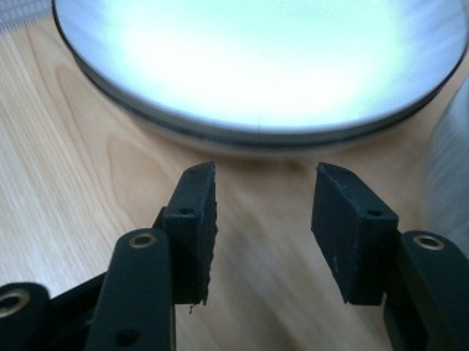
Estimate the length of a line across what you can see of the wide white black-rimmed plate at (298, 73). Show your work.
Physical size ~ 13.2 cm
Opposite edges: (87, 74), (450, 74)
Size in pixels = 450 - 87 = 363 px
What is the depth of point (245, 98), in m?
0.146
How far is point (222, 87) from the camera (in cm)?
15.0
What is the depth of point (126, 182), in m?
0.133
